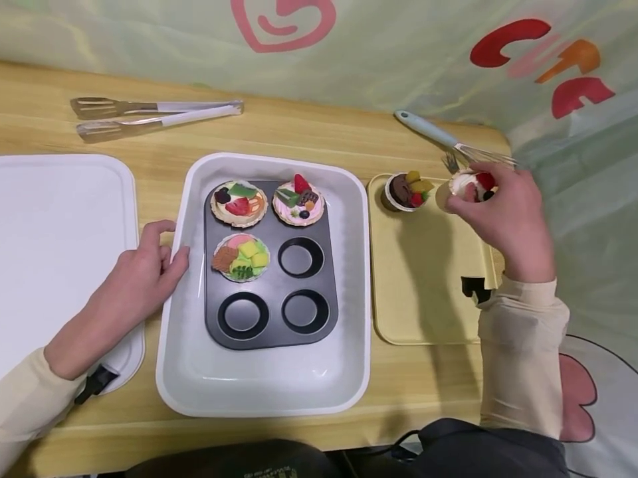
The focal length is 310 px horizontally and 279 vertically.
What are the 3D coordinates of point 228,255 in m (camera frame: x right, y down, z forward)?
(-0.115, 0.023, 0.383)

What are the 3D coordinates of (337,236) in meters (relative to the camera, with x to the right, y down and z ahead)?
(0.028, -0.004, 0.495)

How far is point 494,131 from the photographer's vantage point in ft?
2.127

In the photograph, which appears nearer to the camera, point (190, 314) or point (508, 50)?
point (190, 314)

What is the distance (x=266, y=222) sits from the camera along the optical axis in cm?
43.4

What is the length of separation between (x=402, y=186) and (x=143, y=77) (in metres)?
0.439

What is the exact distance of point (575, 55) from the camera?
473 mm

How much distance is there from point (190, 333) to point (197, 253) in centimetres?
11.7

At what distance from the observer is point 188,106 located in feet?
1.518

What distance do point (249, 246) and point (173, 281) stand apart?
101 mm

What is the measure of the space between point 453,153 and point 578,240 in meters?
0.244

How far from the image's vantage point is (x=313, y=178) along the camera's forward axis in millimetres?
472

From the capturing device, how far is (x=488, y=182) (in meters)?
0.412

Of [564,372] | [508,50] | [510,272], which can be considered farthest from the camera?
[564,372]

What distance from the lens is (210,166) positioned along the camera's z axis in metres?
0.419

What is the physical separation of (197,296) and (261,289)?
0.281ft

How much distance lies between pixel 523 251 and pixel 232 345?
34.6cm

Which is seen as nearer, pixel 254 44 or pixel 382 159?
pixel 254 44

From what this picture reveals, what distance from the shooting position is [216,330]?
383mm

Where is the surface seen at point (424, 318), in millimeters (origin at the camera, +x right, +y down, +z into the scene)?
(164, 139, 506)

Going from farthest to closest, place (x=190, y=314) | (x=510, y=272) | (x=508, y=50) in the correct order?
(x=508, y=50), (x=190, y=314), (x=510, y=272)

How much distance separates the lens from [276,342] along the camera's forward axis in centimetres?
40.3

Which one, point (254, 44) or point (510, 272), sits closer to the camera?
point (510, 272)
